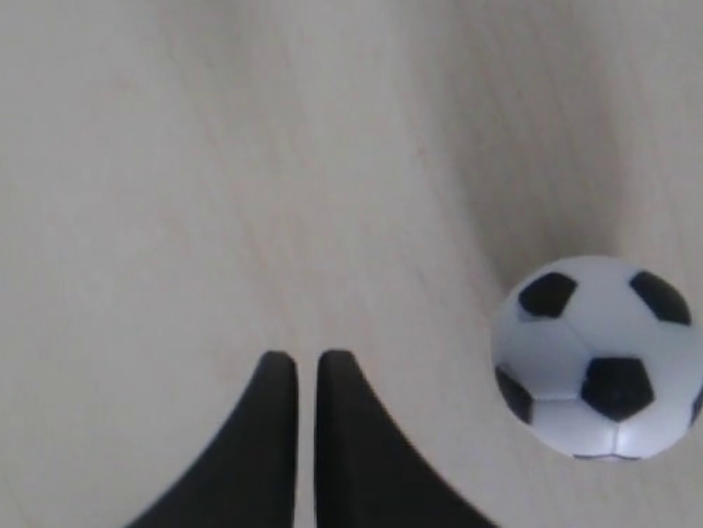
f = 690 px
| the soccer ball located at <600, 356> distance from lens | 107 mm |
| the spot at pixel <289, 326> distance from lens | 147 mm |
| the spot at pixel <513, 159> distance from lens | 133 mm |
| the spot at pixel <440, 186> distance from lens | 136 mm |
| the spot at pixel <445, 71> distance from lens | 130 mm |
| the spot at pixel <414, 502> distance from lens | 75 mm |
